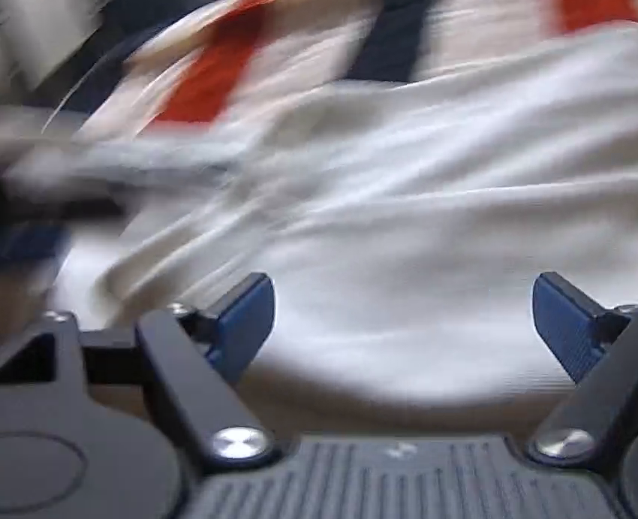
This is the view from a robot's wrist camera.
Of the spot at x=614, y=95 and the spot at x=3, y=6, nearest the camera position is the spot at x=614, y=95.
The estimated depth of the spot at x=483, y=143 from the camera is 288 mm.
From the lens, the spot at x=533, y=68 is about 318 mm away.
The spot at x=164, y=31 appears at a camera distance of 765 mm.
